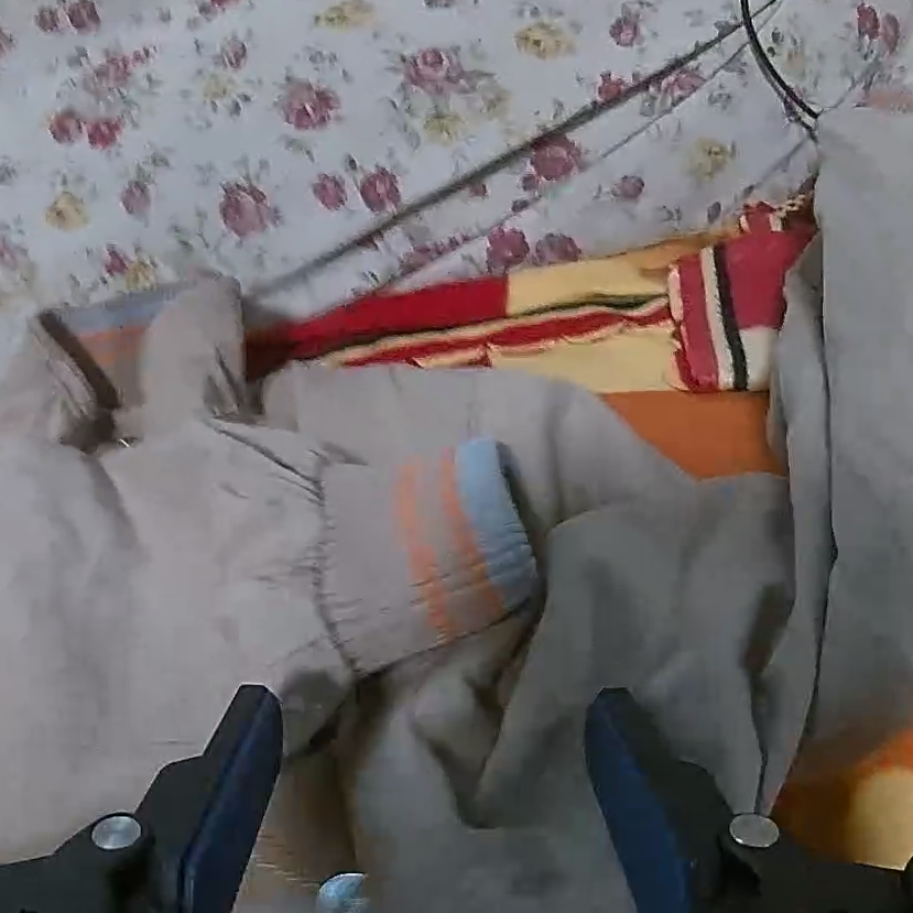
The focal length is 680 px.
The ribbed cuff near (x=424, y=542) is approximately 5.1 cm in width.
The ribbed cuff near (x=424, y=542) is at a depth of 16.2 cm.
